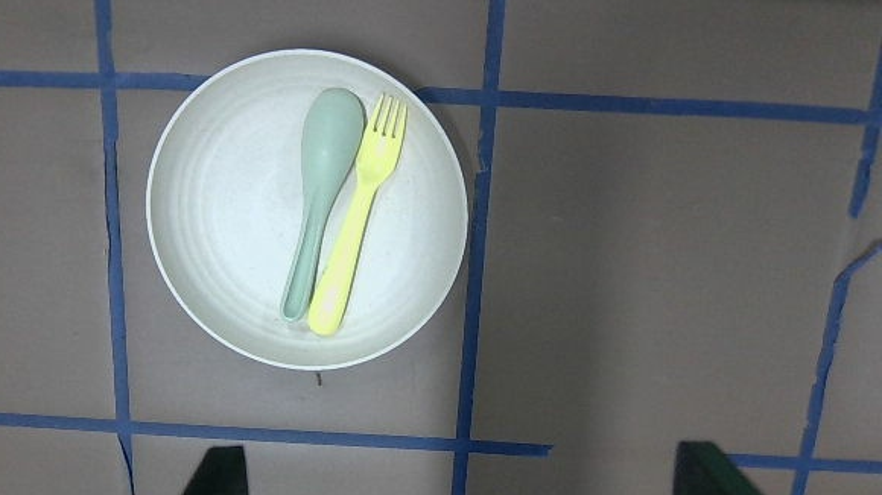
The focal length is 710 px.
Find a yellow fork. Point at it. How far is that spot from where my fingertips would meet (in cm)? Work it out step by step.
Where the fingertips would meet: at (458, 461), depth ≈ 15.9 cm
Yellow fork: at (380, 148), depth ≈ 43.3 cm
Forward = object depth - fingertip depth = 43.3 - 15.9 = 27.4 cm
Right of the fingertips ≈ -2.8 cm
Down from the fingertips ≈ -12.5 cm
Total distance = √(forward² + right² + down²) = √(27.4² + (-2.8)² + (-12.5)²) = 30.2 cm
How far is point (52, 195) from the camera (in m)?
0.457
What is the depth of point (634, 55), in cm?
42.5
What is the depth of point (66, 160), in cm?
45.1
